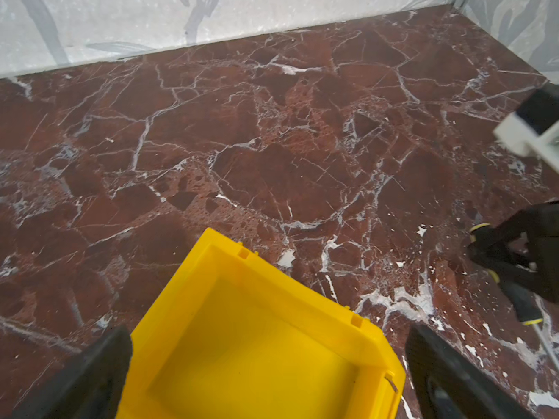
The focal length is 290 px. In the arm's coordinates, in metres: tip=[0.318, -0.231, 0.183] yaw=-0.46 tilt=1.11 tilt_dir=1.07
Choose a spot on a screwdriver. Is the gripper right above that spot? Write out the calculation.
Screwdriver: pixel (522, 298)
Spot straight below the gripper: (247, 383)
Gap right in the image ~ 0.233 m
Gap up in the image ~ 0.055 m
Image right, in the arm's axes = (cos(yaw), sin(yaw)) = (cos(-0.46), sin(-0.46)) = (0.896, -0.444)
Image up, in the arm's axes = (-sin(yaw), cos(yaw)) = (0.444, 0.896)
Move = gap right * image right + gap up * image up = 0.233 * (0.896, -0.444) + 0.055 * (0.444, 0.896) = (0.233, -0.054) m
New position = tip + move = (0.318, -0.231) + (0.233, -0.054) = (0.551, -0.285) m
Distance to move = sqrt(0.233**2 + (-0.054)**2) = 0.239 m
Lined up (within 0.02 m)? 0.239 >= 0.02, so no
